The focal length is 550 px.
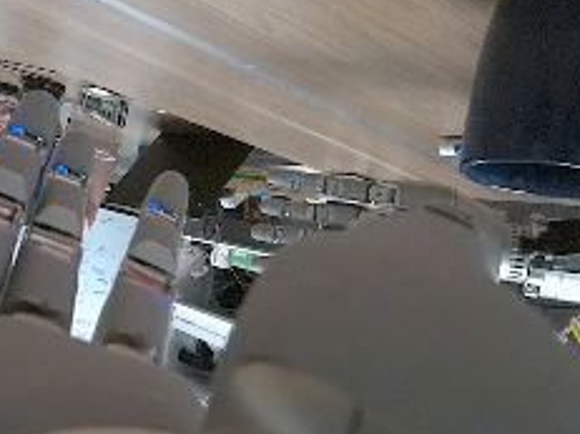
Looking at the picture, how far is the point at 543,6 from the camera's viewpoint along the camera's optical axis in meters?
0.324

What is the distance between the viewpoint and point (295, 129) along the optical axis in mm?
779

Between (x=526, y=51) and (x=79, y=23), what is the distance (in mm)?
378

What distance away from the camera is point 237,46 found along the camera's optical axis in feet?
1.680

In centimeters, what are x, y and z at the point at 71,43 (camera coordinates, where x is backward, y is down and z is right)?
(-56.5, -17.7, -23.8)

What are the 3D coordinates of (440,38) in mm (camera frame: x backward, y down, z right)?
(-447, -122, 102)

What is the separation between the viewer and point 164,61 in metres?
0.575

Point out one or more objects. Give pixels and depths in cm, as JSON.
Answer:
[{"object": "mug", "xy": [561, 76], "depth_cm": 30.9}]

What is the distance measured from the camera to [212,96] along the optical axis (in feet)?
2.240

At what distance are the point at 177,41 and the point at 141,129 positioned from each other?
2.306 feet

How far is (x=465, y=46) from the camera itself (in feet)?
1.495

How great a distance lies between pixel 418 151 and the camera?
2.588 ft

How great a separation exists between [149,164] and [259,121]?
43.6 centimetres

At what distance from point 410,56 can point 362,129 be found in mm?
236

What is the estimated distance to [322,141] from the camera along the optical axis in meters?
0.822
